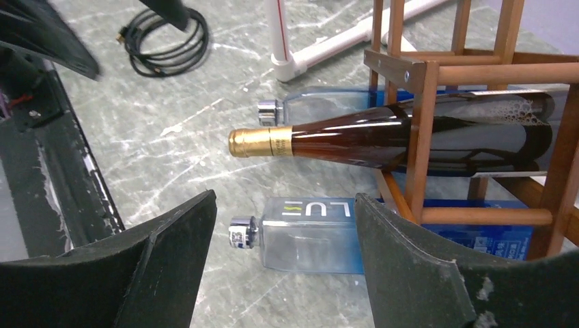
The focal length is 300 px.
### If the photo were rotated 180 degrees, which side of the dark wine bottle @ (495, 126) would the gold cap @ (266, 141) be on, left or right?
Right.

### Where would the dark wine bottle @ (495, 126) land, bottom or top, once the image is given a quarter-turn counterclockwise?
Top.

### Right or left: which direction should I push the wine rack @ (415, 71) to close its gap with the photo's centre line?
Left.

